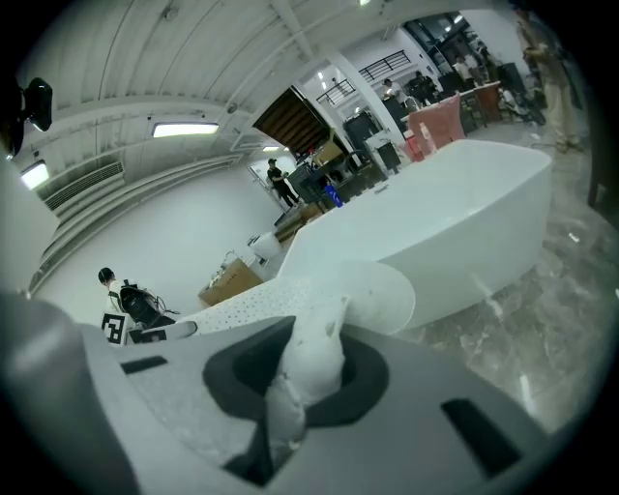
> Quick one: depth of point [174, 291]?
1696 mm.
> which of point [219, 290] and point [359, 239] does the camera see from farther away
Point [219, 290].
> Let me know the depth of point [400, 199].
594 mm.
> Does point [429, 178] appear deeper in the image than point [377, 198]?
No.
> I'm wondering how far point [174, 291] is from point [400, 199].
2769 mm.
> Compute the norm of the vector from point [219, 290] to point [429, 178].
2146 mm.
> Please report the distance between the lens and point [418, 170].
662 mm.
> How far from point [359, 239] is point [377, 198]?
357 mm.
